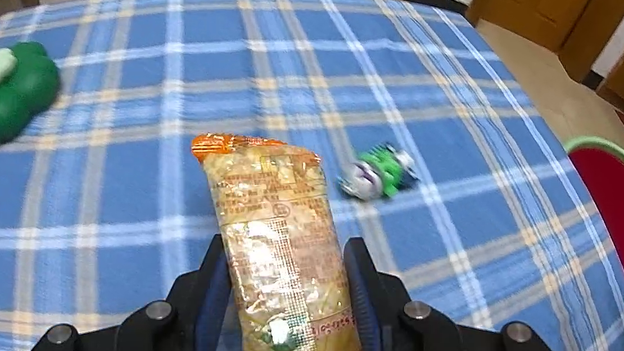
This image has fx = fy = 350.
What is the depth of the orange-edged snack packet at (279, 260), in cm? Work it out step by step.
Actual size: about 3.8 cm
Edge pixels: (229, 270), (340, 249)
Apparent size = sqrt((340 - 229)^2 + (270 - 249)^2) = 113 px
Depth = focal length * actual size / apparent size = 350 * 3.8 / 113 = 11.8 cm
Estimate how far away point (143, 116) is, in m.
0.207
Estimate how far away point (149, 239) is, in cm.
16.0
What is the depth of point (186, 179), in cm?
18.5
